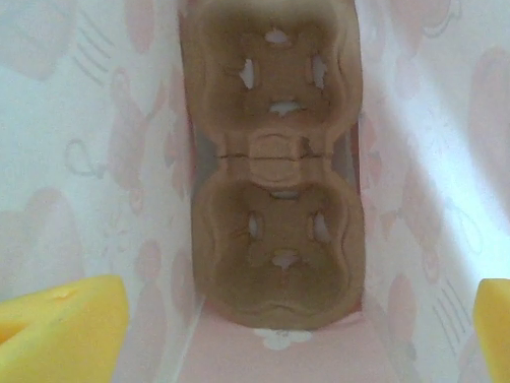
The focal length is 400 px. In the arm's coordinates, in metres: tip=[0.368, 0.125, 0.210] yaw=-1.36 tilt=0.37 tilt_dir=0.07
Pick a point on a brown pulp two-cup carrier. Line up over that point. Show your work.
Brown pulp two-cup carrier: pixel (273, 149)
Going straight down, the gripper lands at: (288, 185)
Error right in the picture ≈ -0.009 m
Error up in the picture ≈ 0.021 m
Picture right, in the arm's axes = (cos(yaw), sin(yaw)) = (cos(-1.36), sin(-1.36)) = (0.209, -0.978)
Picture up, in the arm's axes = (-sin(yaw), cos(yaw)) = (0.978, 0.209)
Move = error right · picture right + error up · picture up = -0.009 · (0.209, -0.978) + 0.021 · (0.978, 0.209) = (0.019, 0.013) m
Target = tip + move = (0.368, 0.125) + (0.019, 0.013) = (0.387, 0.138) m
Length of the move = √(0.019² + 0.013²) = 0.023 m
Lined up already (within 0.02 m)? 0.023 ≥ 0.02, so no
